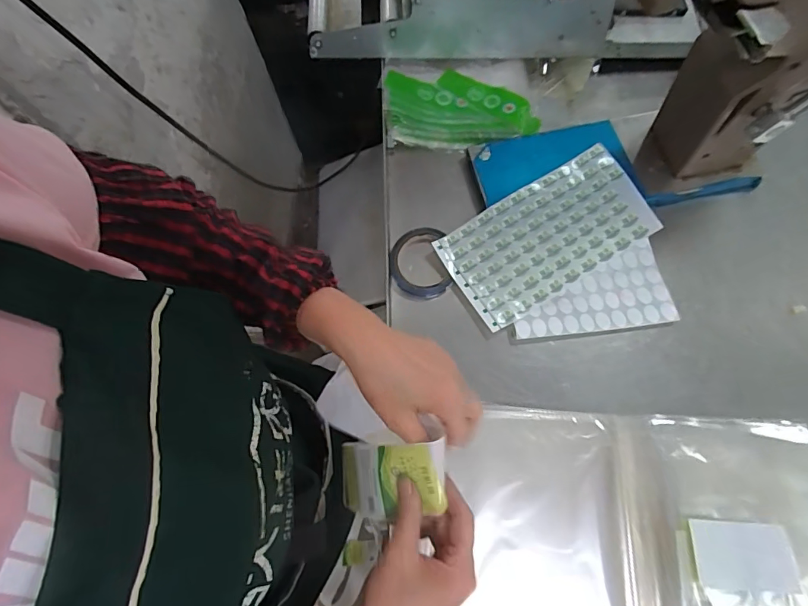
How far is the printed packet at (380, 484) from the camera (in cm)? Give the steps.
Edge pixels: (342, 478), (445, 478)
Real size: about 8.8 cm
Size in the image = 445 - 342 = 103 px
Focal length: about 450 px
Depth = focal length * real size / size in the image = 450 * 8.8 / 103 = 38.4 cm
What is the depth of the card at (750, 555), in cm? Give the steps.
Edge pixels: (693, 556), (795, 556)
Real size: about 9.8 cm
Size in the image = 795 - 693 = 102 px
Depth = focal length * real size / size in the image = 450 * 9.8 / 102 = 43.2 cm
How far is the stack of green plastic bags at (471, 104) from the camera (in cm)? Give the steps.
Edge pixels: (386, 120), (540, 121)
Real size: about 21.7 cm
Size in the image = sqrt((540 - 386)^2 + (121 - 120)^2) = 154 px
Depth = focal length * real size / size in the image = 450 * 21.7 / 154 = 63.4 cm
